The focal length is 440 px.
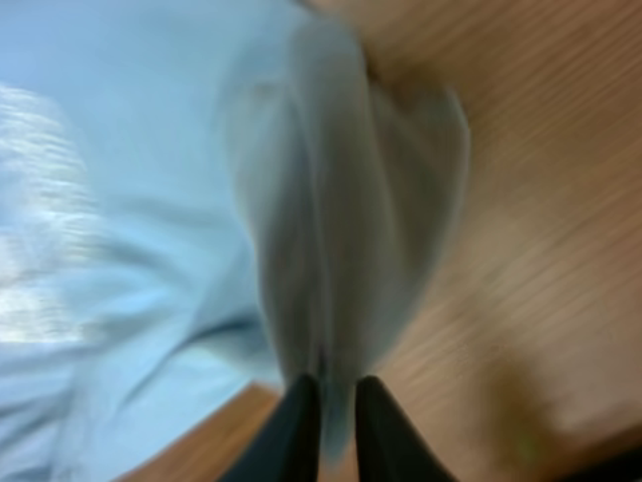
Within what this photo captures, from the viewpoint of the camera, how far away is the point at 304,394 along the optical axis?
8.2cm

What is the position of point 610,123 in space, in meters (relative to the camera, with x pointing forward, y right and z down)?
(0.237, 0.164, -0.066)

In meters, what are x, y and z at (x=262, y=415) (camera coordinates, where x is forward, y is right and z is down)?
(0.346, -0.046, 0.139)

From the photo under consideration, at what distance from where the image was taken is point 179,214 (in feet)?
0.926

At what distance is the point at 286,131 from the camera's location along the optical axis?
0.251 meters

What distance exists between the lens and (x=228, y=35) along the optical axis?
0.237 m

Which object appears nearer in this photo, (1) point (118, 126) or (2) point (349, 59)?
(2) point (349, 59)

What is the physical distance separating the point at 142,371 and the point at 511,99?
316mm

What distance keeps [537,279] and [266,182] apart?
0.185m

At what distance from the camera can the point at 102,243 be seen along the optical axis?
0.295 meters

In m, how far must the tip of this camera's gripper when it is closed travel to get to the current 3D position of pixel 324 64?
0.192

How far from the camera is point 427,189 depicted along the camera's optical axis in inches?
10.28

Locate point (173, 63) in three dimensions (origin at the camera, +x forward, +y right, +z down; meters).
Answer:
(0.246, -0.083, -0.100)

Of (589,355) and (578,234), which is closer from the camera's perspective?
(578,234)

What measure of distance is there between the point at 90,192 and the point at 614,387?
388 millimetres

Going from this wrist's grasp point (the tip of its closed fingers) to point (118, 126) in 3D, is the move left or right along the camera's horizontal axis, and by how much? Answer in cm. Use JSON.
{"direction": "left", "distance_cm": 12.4}

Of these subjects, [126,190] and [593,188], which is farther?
[126,190]

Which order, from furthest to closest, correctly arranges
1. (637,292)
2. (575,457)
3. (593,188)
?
(575,457) → (637,292) → (593,188)

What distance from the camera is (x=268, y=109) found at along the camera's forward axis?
250mm

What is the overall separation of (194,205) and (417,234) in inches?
5.63

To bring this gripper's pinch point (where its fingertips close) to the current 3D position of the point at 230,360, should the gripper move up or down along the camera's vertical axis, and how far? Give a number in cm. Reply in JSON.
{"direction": "down", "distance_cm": 5.3}

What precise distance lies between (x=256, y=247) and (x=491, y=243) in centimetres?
15.0

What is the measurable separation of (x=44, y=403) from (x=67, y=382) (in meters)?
0.034

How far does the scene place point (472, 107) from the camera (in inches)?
9.48

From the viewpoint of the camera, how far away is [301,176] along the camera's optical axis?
0.254m

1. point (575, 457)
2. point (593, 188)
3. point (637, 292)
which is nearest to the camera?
point (593, 188)

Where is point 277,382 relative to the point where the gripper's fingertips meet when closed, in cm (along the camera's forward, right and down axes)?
(23.2, -3.5, 7.1)
